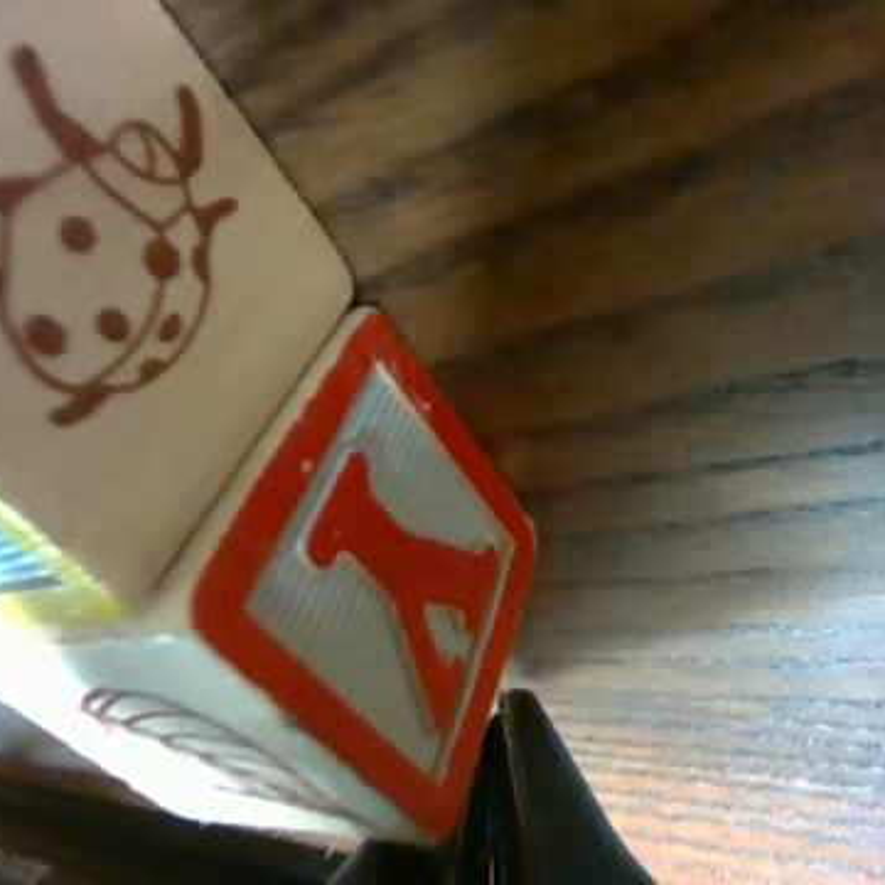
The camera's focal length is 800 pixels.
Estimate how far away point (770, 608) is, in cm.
7.6
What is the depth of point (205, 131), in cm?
5.3
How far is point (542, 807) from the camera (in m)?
0.064
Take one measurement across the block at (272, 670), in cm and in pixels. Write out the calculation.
True size ≈ 4.0 cm
Edges: (129, 781), (507, 490)
Size in the image = √((507 − 129)² + (781 − 490)²) = 477 px
